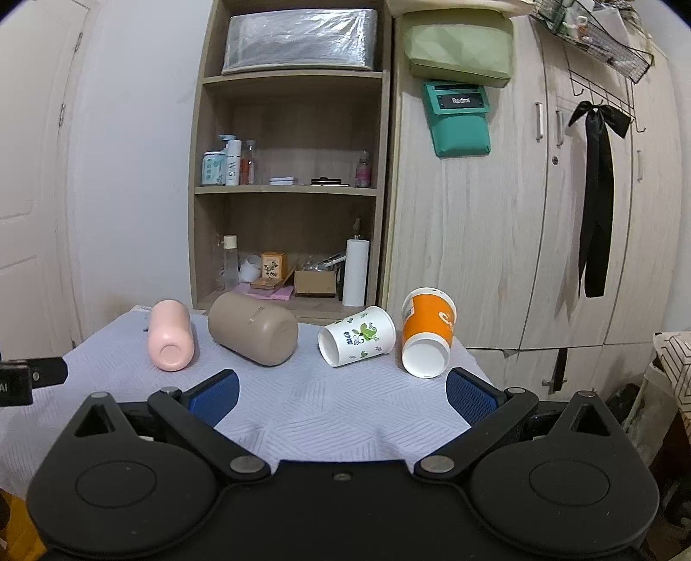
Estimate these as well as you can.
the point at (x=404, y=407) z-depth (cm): 33.2
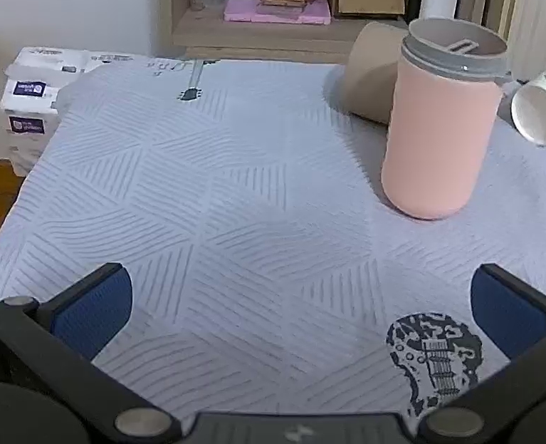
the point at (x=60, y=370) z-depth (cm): 7.5
